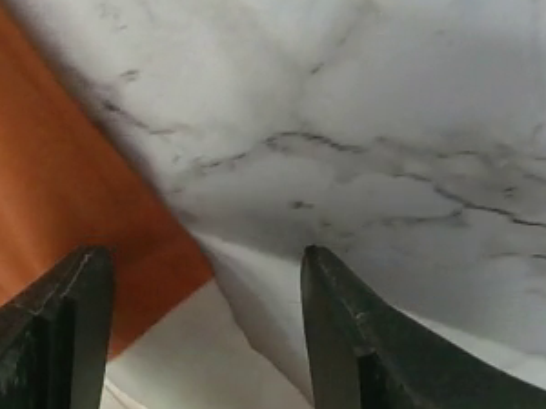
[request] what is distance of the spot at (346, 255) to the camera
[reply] Approximately 14.8 cm
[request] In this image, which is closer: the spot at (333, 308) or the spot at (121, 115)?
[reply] The spot at (333, 308)
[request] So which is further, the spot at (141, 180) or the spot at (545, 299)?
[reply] The spot at (141, 180)
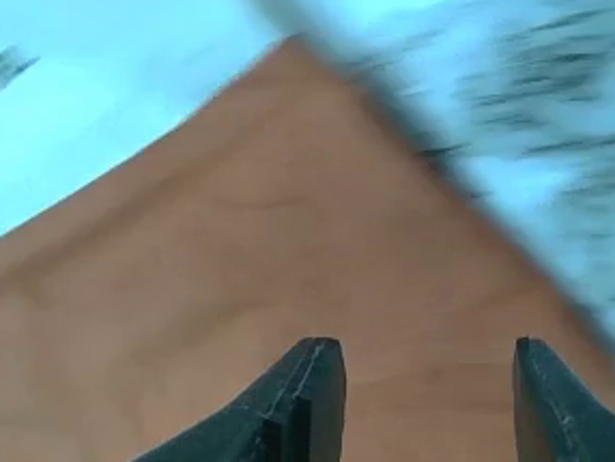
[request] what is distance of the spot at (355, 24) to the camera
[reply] Approximately 17.9 cm
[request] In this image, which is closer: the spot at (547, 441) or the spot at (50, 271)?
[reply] The spot at (547, 441)
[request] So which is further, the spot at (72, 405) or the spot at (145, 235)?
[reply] The spot at (72, 405)
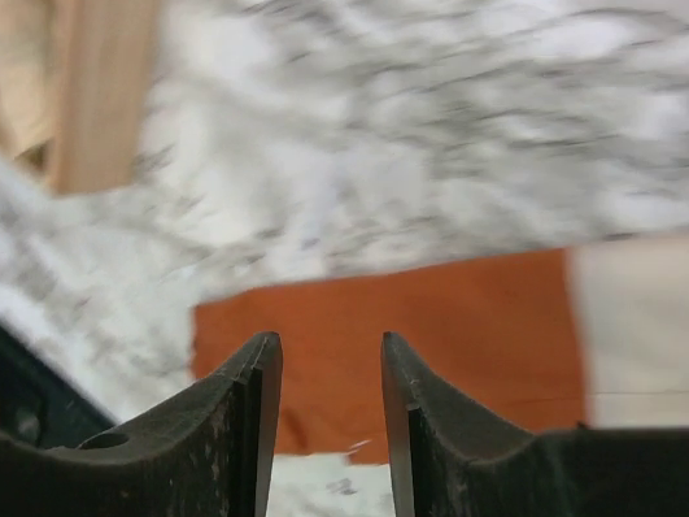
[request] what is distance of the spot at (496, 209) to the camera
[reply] Approximately 20.1 cm
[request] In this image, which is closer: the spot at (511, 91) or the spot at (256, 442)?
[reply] The spot at (256, 442)
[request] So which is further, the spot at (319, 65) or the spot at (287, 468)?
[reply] The spot at (287, 468)
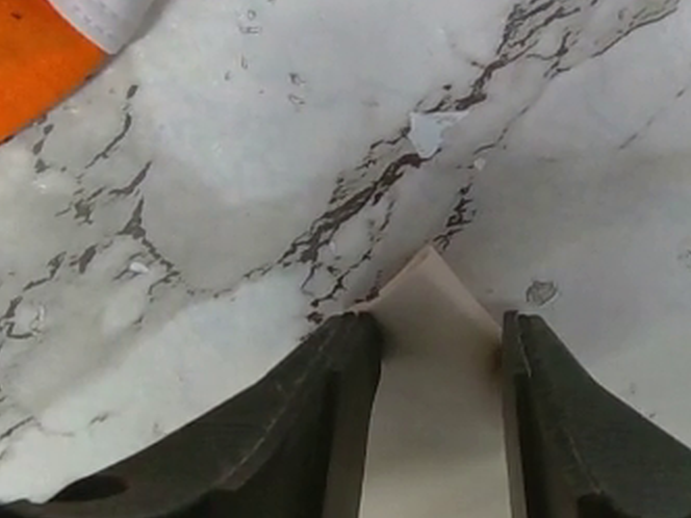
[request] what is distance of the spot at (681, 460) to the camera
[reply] Approximately 7.7 cm
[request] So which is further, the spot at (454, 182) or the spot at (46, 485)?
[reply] The spot at (46, 485)
